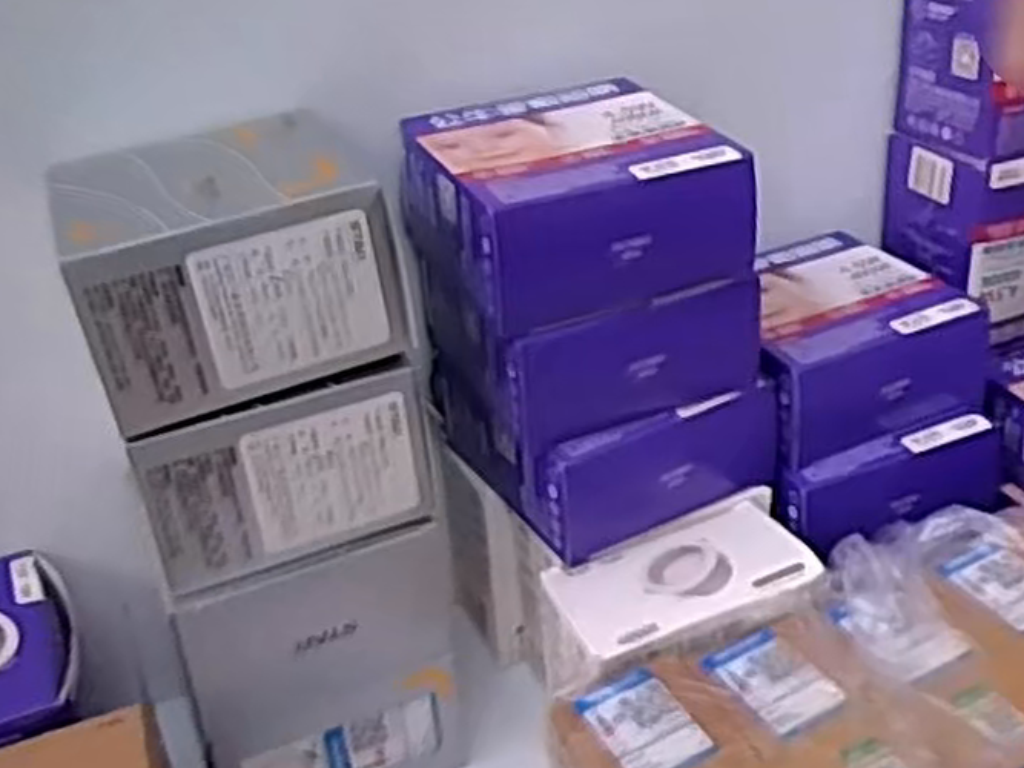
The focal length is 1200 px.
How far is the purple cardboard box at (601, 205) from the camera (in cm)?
44.2
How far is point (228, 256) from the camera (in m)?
0.371
